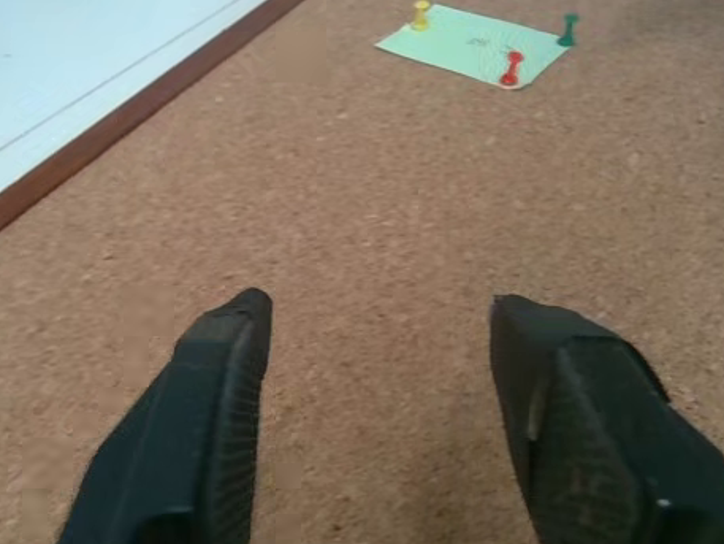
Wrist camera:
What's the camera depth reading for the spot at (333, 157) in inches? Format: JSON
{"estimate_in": 9.2}
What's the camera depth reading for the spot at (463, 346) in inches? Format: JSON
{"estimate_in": 6.8}
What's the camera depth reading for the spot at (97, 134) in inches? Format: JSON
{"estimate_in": 10.3}
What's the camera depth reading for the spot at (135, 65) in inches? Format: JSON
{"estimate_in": 12.9}
